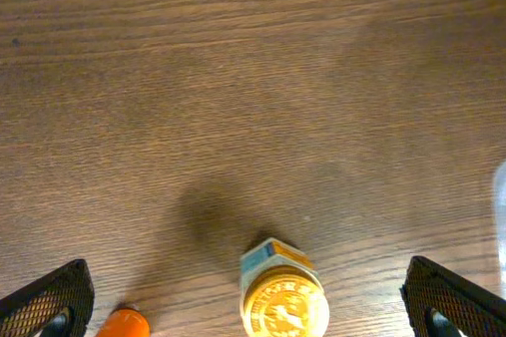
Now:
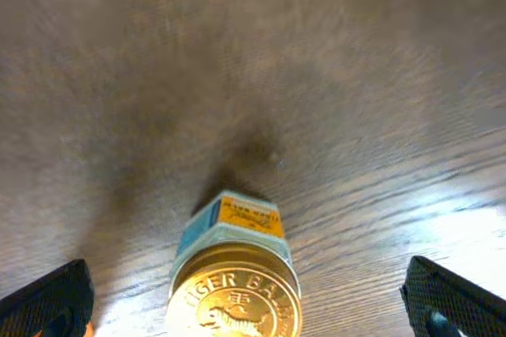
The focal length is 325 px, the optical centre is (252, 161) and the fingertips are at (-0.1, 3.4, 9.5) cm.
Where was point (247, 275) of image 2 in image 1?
[297, 284]
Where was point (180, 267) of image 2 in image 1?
[253, 279]
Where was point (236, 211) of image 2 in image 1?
[283, 250]
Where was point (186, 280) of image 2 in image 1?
[258, 286]
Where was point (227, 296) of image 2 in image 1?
[284, 296]
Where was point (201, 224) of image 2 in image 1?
[259, 255]
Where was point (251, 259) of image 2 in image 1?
[299, 274]
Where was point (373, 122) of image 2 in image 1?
[375, 204]
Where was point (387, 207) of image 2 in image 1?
[378, 266]
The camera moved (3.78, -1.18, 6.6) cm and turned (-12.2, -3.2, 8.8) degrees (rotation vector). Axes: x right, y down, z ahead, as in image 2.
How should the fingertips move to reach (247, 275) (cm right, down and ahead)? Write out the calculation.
In image 1: (297, 284)
Lens distortion: small
Corrected for the turn = (297, 284) rotated by (12.2, 3.2, -8.8) degrees = (325, 202)
Disparity in x = 325 − 247 = 78 px
Pixels from centre = 325 − 252 = 73 px
Depth = (focal length × move right − pixels from centre × move ahead) ÷ disparity = (325 × 3.78 − 73 × 6.6) ÷ 78 = (1228.5 − 481.8) ÷ 78 = 746.7 ÷ 78 = 9.6 cm
Right of the camera = (x − centre x) × depth ÷ focal length = (247 − 252) × 9.6 ÷ 325 = -0.1 cm
Down from the camera = (y − centre y) × depth ÷ focal length = (275 − 161) × 9.6 ÷ 325 = 3.4 cm
Offset = (right, down, depth) − fingertips = (-0.1, 3.4, 9.6) − (-0.1, 3.4, 9.5) = (0.0, 0.0, 0.1) cm
Between the fingers? yes
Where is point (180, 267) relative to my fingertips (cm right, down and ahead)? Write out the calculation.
In image 1: (253, 279)
Lens distortion: small
Corrected for the turn = (253, 279) rotated by (12.2, 3.2, -8.8) degrees = (283, 203)
Disparity in x = 283 − 180 = 103 px
Pixels from centre = 283 − 252 = 31 px
Depth = (focal length × move right − pixels from centre × move ahead) ÷ disparity = (325 × 3.78 − 31 × 6.6) ÷ 103 = (1228.5 − 204.6) ÷ 103 = 1023.9 ÷ 103 = 9.9 cm
Right of the camera = (x − centre x) × depth ÷ focal length = (180 − 252) × 9.9 ÷ 325 = -2.2 cm
Down from the camera = (y − centre y) × depth ÷ focal length = (267 − 161) × 9.9 ÷ 325 = 3.2 cm
Offset = (right, down, depth) − fingertips = (-2.2, 3.2, 9.9) − (-0.1, 3.4, 9.5) = (-2.1, -0.2, 0.4) cm
Between the fingers? maybe
